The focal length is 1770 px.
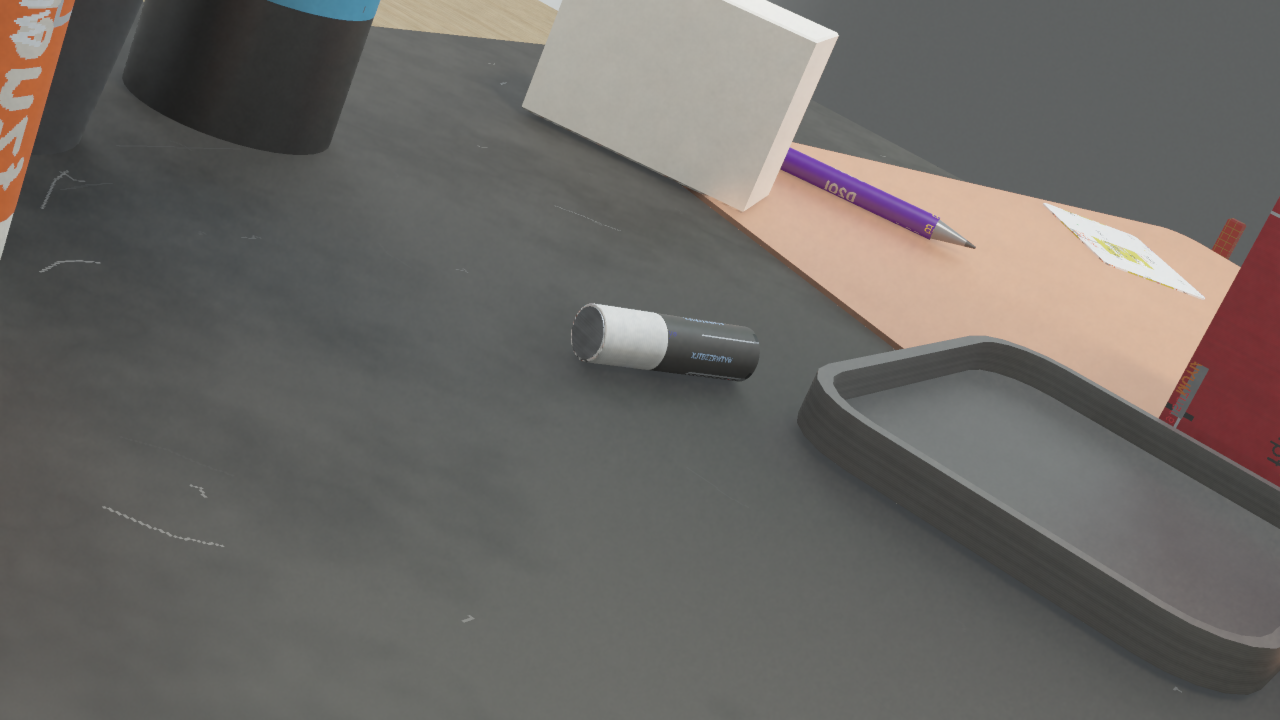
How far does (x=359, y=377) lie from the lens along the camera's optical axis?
36.9 centimetres

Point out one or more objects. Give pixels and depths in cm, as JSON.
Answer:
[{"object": "tray", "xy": [1075, 490], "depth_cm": 46.9}, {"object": "battery", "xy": [664, 343], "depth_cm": 43.2}]

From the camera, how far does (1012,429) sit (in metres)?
0.50

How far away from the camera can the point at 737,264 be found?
22.04 inches

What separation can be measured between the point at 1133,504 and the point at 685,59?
225 millimetres

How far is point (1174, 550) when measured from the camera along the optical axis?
456 mm

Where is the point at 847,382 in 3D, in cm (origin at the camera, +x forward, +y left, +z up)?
(45.8, -5.4, -0.6)

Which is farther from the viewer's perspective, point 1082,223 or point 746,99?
point 1082,223

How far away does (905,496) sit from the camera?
0.42 m

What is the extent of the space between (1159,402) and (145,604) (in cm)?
42.0

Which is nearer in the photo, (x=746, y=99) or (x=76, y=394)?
(x=76, y=394)

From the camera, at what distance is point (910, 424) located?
465 millimetres

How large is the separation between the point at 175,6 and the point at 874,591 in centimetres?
24.2

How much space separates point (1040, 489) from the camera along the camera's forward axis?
459 millimetres

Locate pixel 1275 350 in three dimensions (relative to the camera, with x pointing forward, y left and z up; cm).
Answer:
(51.2, -18.4, 0.3)

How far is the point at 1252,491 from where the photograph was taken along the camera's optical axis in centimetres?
51.3

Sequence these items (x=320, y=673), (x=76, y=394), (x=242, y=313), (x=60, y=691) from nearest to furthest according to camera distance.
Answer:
1. (x=60, y=691)
2. (x=320, y=673)
3. (x=76, y=394)
4. (x=242, y=313)

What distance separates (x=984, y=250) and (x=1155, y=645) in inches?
13.52
